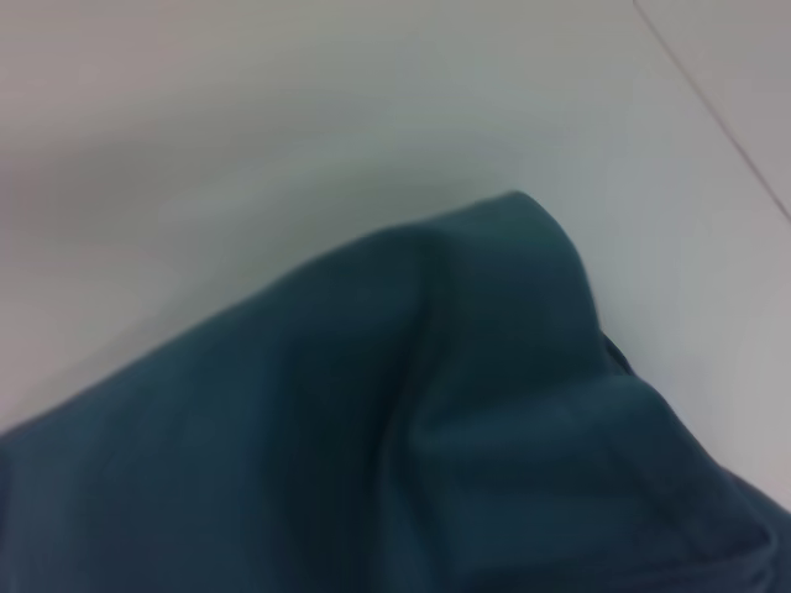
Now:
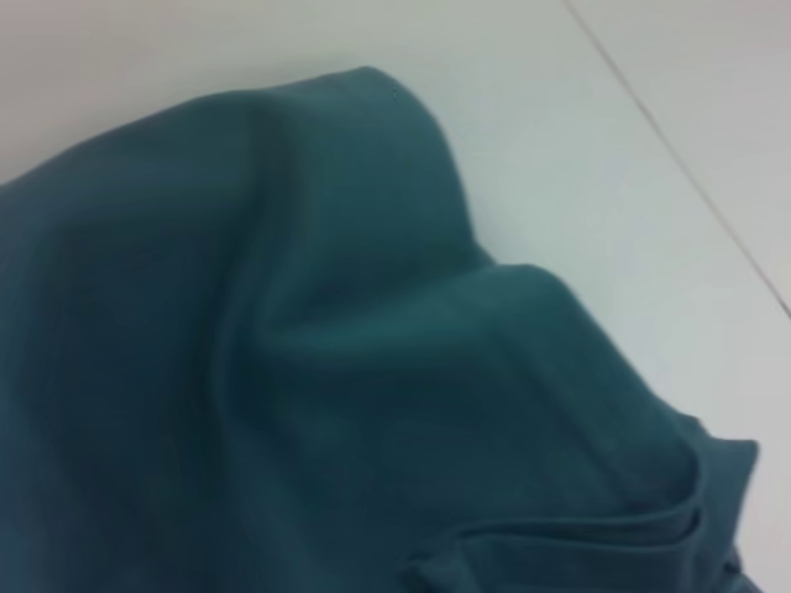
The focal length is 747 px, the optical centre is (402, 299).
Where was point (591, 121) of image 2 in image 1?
[729, 212]
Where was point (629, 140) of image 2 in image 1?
[767, 230]
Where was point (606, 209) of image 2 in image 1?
[739, 298]
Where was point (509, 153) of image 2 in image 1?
[647, 246]
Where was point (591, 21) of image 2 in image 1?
[735, 114]
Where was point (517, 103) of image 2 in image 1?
[656, 198]
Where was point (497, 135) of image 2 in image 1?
[636, 229]
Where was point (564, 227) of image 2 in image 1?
[696, 316]
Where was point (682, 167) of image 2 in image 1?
out of view
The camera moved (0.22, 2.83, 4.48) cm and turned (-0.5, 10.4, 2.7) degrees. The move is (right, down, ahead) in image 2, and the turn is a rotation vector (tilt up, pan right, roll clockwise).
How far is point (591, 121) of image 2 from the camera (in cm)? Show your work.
Same point in image 1: (729, 212)
Lens distortion: small
Corrected for the turn = (729, 212) rotated by (0.5, -10.4, -2.7) degrees = (574, 199)
Disparity in y = 199 - 121 = 78 px
Pixels from centre = 199 - 299 = -100 px
Depth = (focal length * move down - pixels from centre * move ahead) / disparity = (747 * 2.83 - (-100) * 4.48) / 78 = (2114.01 - (-448)) / 78 = 2562.01 / 78 = 32.8 cm
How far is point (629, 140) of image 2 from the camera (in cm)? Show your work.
Same point in image 1: (767, 230)
Lens distortion: small
Corrected for the turn = (767, 230) rotated by (0.5, -10.4, -2.7) degrees = (608, 215)
Disparity in y = 215 - 140 = 75 px
Pixels from centre = 215 - 299 = -84 px
Depth = (focal length * move down - pixels from centre * move ahead) / disparity = (747 * 2.83 - (-84) * 4.48) / 75 = (2114.01 - (-376.32)) / 75 = 2490.33 / 75 = 33.2 cm
